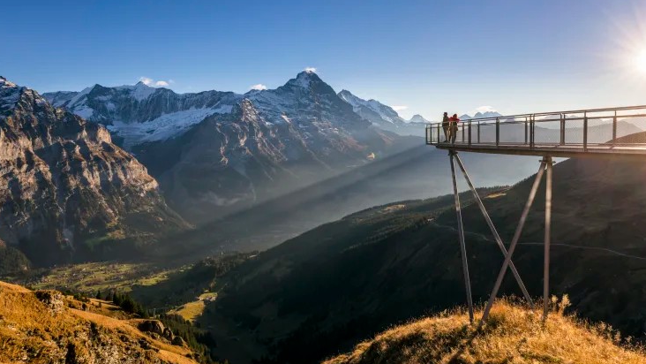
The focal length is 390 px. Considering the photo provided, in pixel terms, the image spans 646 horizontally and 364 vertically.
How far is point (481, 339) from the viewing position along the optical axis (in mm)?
21293

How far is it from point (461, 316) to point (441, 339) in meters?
5.90

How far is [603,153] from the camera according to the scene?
19.5 metres

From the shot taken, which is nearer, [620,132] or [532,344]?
[532,344]

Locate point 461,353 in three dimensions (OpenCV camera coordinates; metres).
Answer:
(7.18, 8.88, 20.56)

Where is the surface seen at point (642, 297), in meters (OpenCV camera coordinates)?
(63.91, 22.97, 80.22)

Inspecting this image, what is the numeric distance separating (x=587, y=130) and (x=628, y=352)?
11.0 metres

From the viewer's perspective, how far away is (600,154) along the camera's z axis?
19.6m

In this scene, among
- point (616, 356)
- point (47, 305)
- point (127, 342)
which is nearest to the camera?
point (616, 356)

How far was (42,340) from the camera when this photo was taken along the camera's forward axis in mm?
42235

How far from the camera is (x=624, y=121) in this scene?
861 inches

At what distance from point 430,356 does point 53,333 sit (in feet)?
146

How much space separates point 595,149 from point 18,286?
81644 mm

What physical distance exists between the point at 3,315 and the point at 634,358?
175 ft

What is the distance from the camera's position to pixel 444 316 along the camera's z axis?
33342 millimetres

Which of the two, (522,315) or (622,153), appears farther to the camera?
(522,315)

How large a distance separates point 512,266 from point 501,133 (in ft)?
39.4

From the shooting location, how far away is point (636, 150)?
19.2 m

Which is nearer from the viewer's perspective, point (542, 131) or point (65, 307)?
point (542, 131)

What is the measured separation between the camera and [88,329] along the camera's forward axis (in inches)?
2084

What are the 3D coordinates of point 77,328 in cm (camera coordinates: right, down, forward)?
(-3173, 1881, 4965)

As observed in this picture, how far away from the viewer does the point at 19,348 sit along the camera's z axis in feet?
127

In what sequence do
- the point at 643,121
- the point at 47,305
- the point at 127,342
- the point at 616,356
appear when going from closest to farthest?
the point at 616,356, the point at 643,121, the point at 47,305, the point at 127,342
